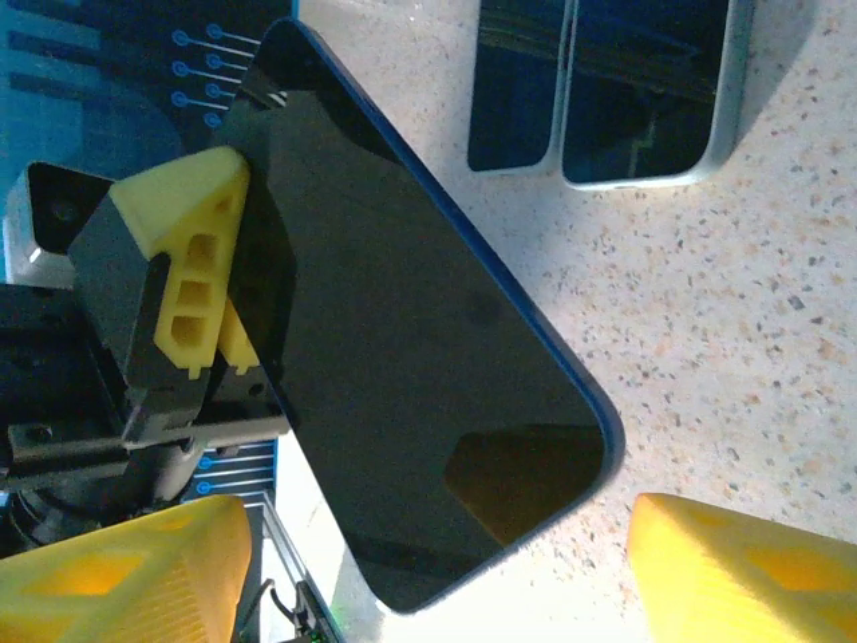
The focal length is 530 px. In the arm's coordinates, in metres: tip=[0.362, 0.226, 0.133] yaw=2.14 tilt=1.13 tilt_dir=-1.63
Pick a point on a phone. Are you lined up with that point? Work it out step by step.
Phone: at (453, 427)
Where the gripper would land if lowered vertically: (471, 516)
Error right in the picture ≈ -0.003 m
Error up in the picture ≈ 0.016 m
Picture right, in the arm's axes = (cos(yaw), sin(yaw)) = (cos(2.14), sin(2.14)) = (-0.539, 0.842)
Picture up, in the arm's axes = (-sin(yaw), cos(yaw)) = (-0.842, -0.539)
Move = error right · picture right + error up · picture up = -0.003 · (-0.539, 0.842) + 0.016 · (-0.842, -0.539) = (-0.012, -0.011) m
Target = tip + move = (0.362, 0.226) + (-0.012, -0.011) = (0.350, 0.215) m
Distance to move = √((-0.012)² + (-0.011)²) = 0.016 m
Lined up (within 0.02 m)? 0.016 < 0.02, so yes
